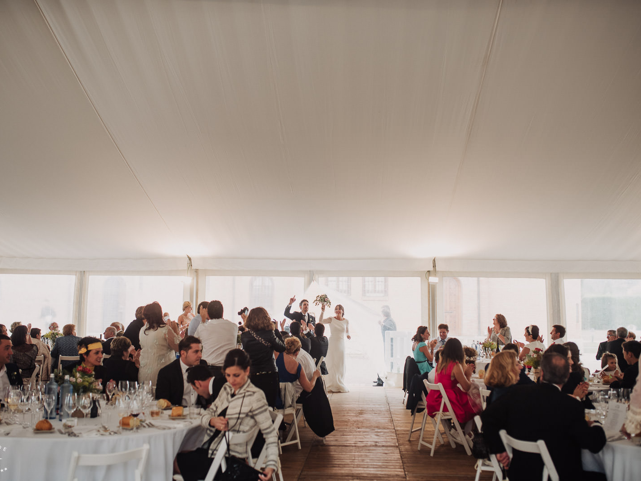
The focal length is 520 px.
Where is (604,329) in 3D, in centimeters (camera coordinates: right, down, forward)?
(560, 176, 1035)

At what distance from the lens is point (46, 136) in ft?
22.7

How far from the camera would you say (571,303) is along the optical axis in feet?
34.5

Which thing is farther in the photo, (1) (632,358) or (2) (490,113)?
(2) (490,113)

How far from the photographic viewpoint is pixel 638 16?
5.13 meters

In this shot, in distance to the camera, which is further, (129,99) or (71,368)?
(129,99)

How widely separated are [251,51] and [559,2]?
3.11m

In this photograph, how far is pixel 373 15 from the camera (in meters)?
5.25

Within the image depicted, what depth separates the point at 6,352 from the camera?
3886 millimetres

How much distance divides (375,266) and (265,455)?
742 centimetres

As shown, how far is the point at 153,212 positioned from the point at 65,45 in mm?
3359

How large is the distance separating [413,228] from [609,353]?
3416 millimetres

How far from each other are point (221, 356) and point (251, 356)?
556 mm

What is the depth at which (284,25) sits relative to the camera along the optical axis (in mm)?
5380

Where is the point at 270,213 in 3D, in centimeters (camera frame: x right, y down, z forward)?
(-81, -43, 845)

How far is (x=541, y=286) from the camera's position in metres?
10.6

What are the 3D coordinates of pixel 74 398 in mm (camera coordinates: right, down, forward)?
(-1561, 1003, 3307)

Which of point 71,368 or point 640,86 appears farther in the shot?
point 640,86

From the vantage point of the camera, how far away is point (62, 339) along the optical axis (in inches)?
282

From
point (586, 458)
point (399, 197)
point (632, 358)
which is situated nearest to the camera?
point (586, 458)

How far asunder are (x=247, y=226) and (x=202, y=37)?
3.91 meters

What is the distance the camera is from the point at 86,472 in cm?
292

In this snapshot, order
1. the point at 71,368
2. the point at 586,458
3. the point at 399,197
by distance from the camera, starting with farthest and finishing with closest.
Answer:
the point at 399,197 > the point at 71,368 > the point at 586,458
